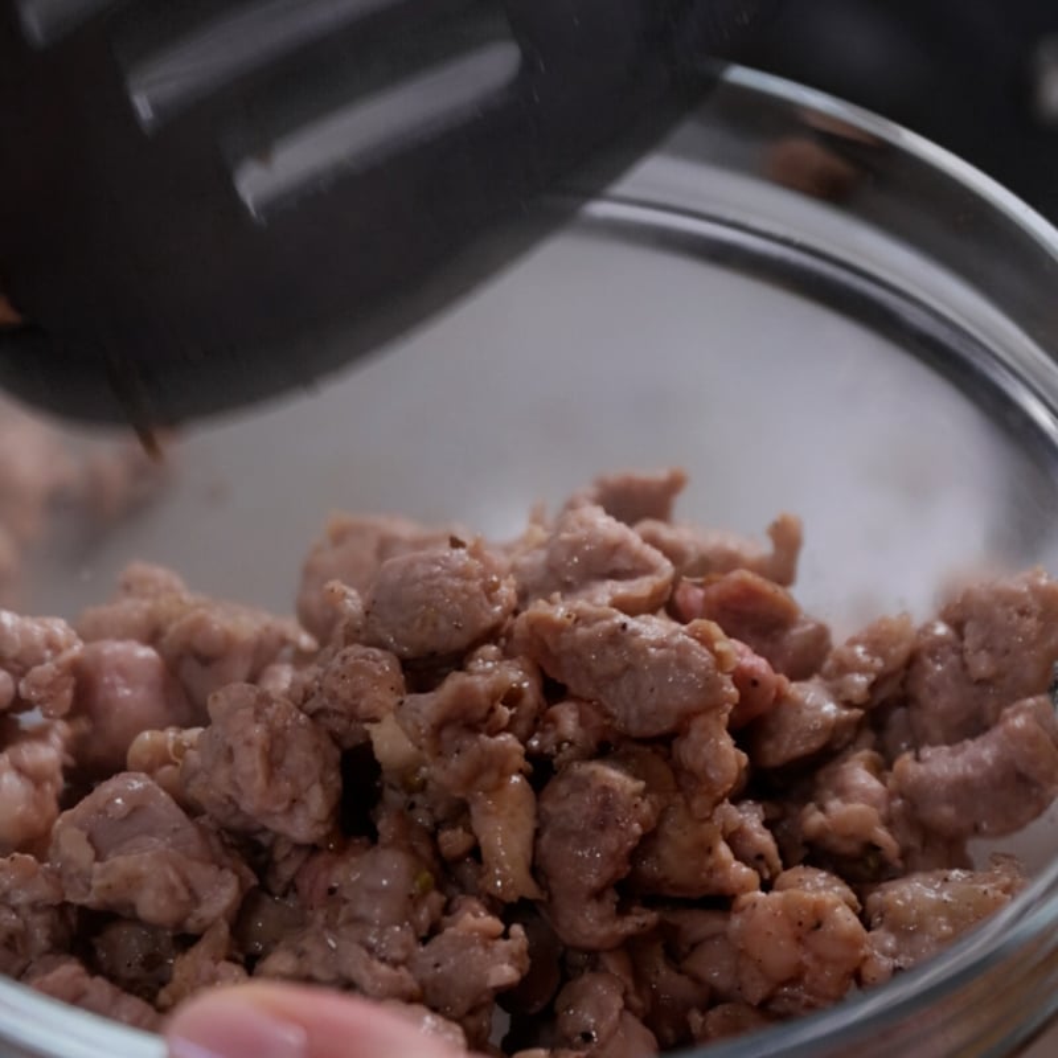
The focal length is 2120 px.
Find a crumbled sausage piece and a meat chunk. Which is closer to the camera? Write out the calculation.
Crumbled sausage piece: at (193, 631), depth ~ 28.3 cm
Meat chunk: at (486, 759), depth ~ 25.3 cm
Comparison: 25.3 < 28.3
Closer: meat chunk
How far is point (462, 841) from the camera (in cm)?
25.4
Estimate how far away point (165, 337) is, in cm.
30.9
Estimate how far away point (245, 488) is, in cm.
33.6
